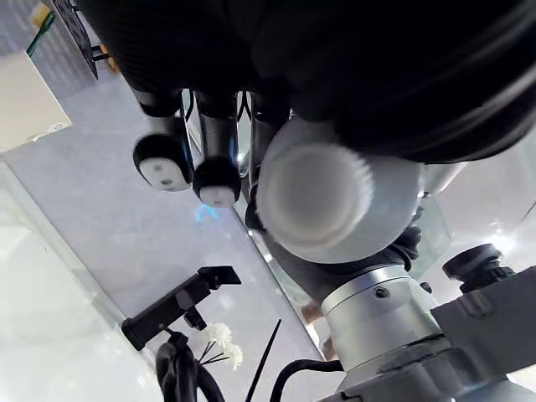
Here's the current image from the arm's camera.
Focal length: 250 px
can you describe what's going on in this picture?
a robotic hand with black and metallic fingers is holding a round white object, seen up close from the wrist. behind it there's a pale grey surface with some white flowers, black cables and a black device on a stand. part of a silver and white robot arm shows at the lower right.
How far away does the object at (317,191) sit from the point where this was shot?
8.4 centimeters
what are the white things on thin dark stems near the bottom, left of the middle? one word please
flowers
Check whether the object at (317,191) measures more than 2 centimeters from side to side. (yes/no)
yes
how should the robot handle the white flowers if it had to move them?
grip them gently by the stems so the petals don't get crushed.
